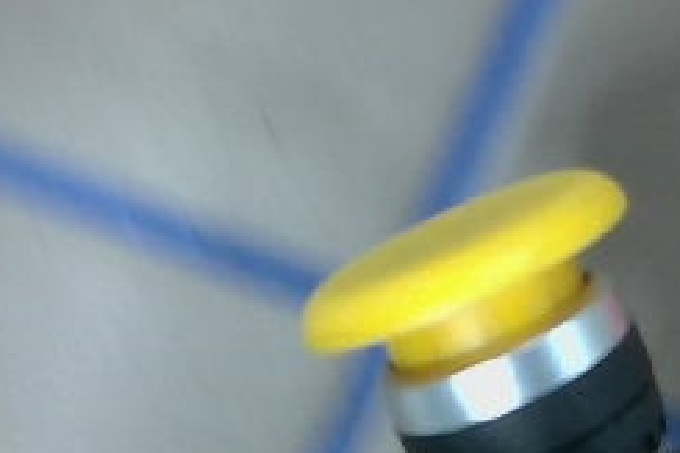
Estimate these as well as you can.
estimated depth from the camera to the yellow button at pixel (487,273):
13.3 cm.
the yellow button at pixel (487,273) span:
3.7 cm.
